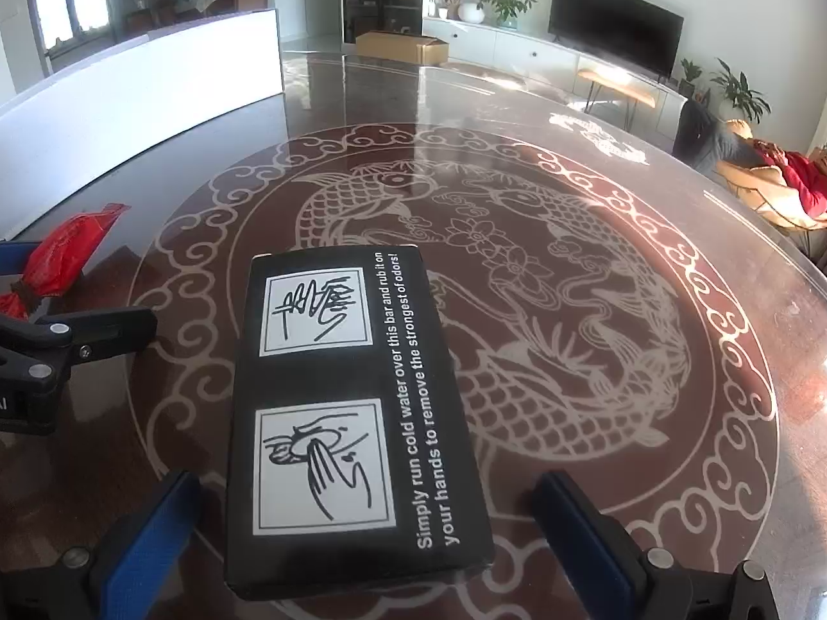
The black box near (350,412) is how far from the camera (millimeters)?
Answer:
100 mm.
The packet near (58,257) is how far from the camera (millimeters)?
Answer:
141 mm.
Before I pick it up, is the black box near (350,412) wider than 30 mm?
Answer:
Yes.
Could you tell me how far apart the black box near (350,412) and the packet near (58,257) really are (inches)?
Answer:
6.3 in.
